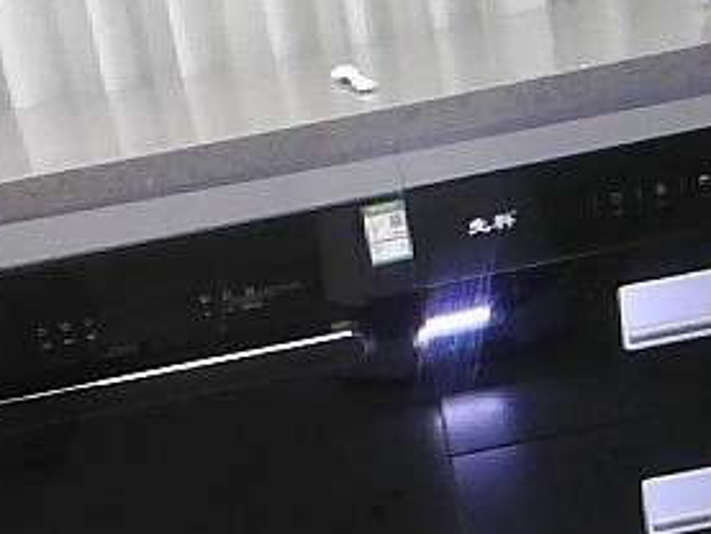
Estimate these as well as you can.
Q: So how far away from us is pixel 409,417 in this picture?
A: ~4.7 feet.
Q: For the log: distance between pixel 42,178 and pixel 209,255?
A: ~0.6 feet.
Q: What's the camera's distance to pixel 42,178?
A: ~4.3 feet.
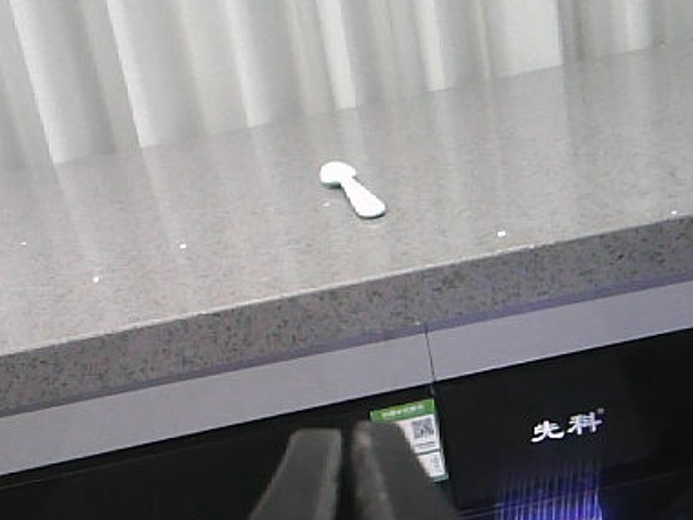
Q: So how far away from us is pixel 471,30 in this picture?
A: ~4.0 feet.
Q: For the log: distance between pixel 252,26 and pixel 628,239?
A: ~2.3 feet.
Q: What's the camera's distance to pixel 628,239?
A: ~2.0 feet.
